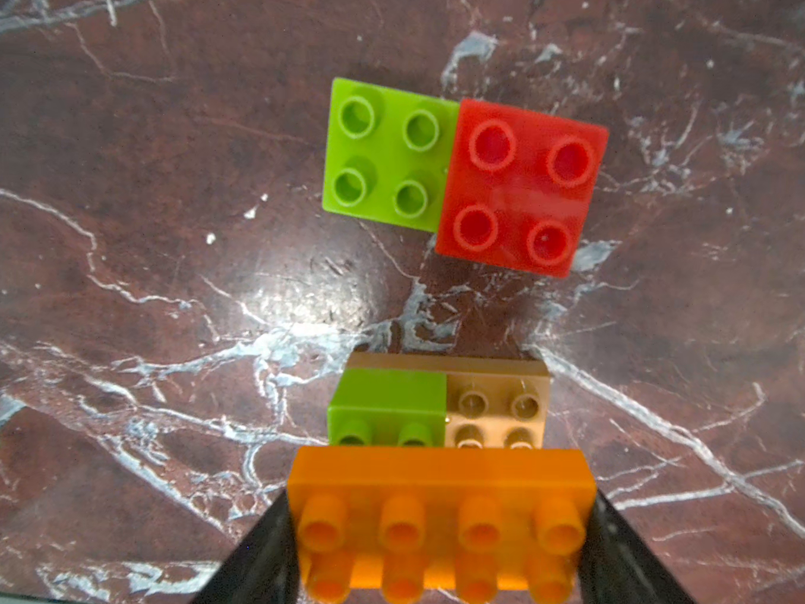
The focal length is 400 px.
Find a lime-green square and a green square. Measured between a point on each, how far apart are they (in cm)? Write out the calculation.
Lime-green square: pixel (388, 406), depth ≈ 10.7 cm
Green square: pixel (388, 156), depth ≈ 10.4 cm
Difference across the image ≈ 6.1 cm
Depth difference = 10.7 − 10.4 = 0.3 cm
Distance = √(difference across the image² + depth difference²) = √(6.1² + 0.3²) = 6.1 cm
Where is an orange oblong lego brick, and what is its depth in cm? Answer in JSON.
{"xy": [441, 477], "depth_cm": 8.1}
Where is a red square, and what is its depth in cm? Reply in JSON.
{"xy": [521, 184], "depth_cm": 8.7}
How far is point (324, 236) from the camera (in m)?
0.122
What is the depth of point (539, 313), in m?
0.127
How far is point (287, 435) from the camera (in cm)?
14.4
